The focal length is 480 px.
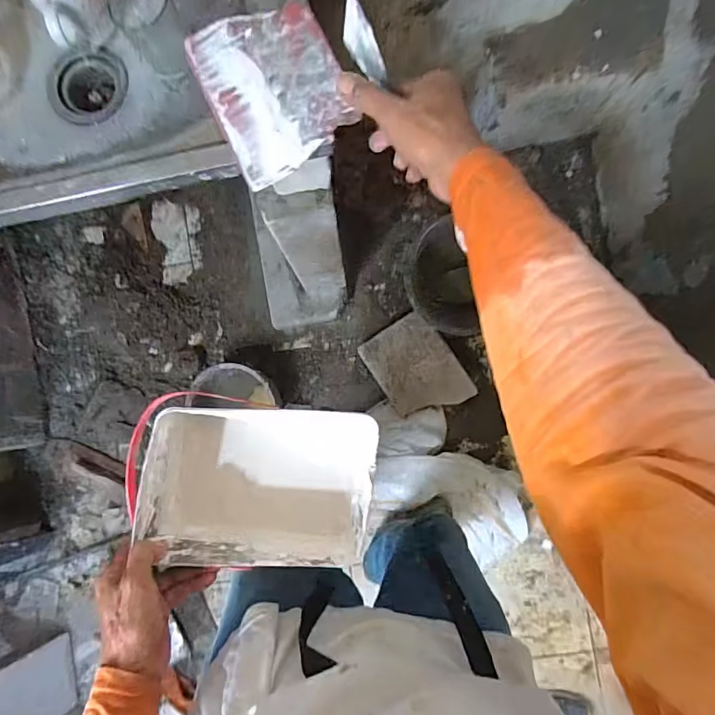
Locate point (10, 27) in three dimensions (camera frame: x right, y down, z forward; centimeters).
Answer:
(-48.7, -46.3, 65.6)

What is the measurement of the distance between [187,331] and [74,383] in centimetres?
36.7

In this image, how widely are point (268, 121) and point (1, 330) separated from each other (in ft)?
3.71

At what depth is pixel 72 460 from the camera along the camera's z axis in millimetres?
1310

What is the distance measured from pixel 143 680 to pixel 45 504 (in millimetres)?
1125

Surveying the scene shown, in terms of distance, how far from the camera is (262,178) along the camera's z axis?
47.3cm

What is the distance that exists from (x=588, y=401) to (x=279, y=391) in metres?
1.09

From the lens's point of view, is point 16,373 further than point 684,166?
Yes

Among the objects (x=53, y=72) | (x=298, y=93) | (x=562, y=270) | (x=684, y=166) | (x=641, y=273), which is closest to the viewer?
(x=562, y=270)

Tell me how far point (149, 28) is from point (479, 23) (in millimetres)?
646

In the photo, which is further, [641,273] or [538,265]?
[641,273]

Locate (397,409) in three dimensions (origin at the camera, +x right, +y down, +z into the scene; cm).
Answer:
(10.4, 13.9, 128.4)

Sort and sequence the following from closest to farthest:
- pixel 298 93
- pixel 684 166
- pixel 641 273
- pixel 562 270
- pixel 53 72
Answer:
1. pixel 562 270
2. pixel 298 93
3. pixel 53 72
4. pixel 684 166
5. pixel 641 273

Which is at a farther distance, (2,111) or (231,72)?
(2,111)

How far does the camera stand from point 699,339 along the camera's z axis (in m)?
1.00

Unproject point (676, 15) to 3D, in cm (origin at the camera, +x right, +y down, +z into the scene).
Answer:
(59.8, -64.3, 96.4)

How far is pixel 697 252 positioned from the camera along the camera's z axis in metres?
1.00

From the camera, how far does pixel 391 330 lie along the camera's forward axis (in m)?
1.25

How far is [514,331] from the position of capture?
333 millimetres

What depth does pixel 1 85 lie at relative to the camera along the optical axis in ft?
2.00

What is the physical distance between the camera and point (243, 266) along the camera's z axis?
1.35 m

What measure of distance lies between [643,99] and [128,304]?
4.430ft

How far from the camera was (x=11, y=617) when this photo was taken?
134.6cm
